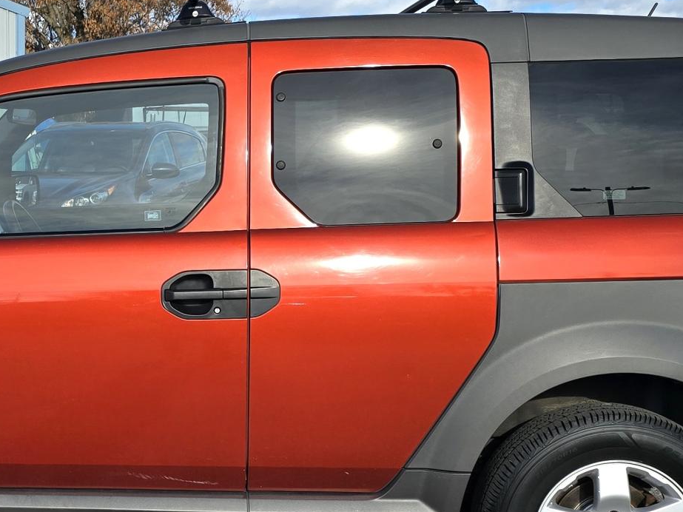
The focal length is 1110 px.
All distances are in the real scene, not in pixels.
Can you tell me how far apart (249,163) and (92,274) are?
1.93 feet

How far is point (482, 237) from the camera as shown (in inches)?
133

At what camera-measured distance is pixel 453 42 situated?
11.6ft

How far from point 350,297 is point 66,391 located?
2.99 feet

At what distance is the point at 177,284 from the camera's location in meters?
3.31

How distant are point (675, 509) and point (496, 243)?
951mm

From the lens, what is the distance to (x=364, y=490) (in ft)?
11.4

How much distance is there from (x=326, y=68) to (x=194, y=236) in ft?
2.19

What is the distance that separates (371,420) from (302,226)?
0.63m

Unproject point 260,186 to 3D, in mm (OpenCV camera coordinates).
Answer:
(-248, -214, 3399)

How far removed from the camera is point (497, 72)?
3.50m

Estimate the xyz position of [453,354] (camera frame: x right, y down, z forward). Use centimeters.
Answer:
(33, 30, 335)

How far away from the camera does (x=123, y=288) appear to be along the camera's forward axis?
329 centimetres

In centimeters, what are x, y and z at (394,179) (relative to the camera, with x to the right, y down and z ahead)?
(16, -23, 344)

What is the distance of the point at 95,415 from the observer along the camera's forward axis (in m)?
3.35

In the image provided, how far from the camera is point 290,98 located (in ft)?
11.3

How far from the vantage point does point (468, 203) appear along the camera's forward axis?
11.2 feet

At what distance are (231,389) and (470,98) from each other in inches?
45.4
